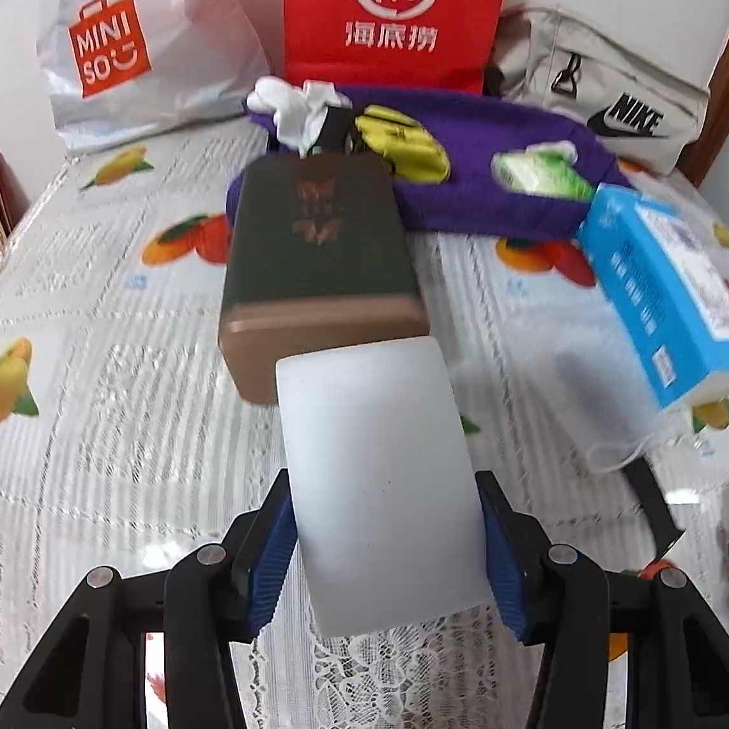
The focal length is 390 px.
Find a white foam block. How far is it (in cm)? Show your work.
Location: (386, 505)
Endpoints: (293, 501), (471, 468)
Span in pixels = √((471 − 293)² + (501 − 468)²) = 181 px
Actual span ≈ 5.0 cm
Depth = focal length × actual span / span in pixels = 390 × 5.0 / 181 = 10.8 cm
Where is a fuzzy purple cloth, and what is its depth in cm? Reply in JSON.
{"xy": [472, 127], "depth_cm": 35.8}
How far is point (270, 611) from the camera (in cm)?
7.3
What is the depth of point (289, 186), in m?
0.172
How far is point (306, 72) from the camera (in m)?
0.331
